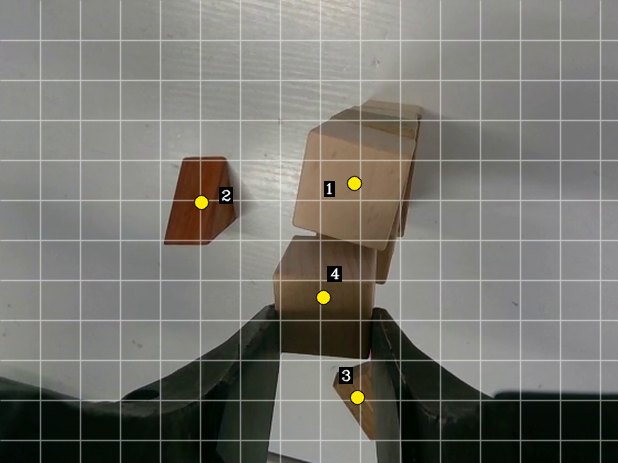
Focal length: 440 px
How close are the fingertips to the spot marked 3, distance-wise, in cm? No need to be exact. 19
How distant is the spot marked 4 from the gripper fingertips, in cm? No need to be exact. 2
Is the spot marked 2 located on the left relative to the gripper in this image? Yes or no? yes
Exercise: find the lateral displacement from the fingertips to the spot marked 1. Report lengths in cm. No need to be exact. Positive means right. 1
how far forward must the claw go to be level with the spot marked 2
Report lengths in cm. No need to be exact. 11
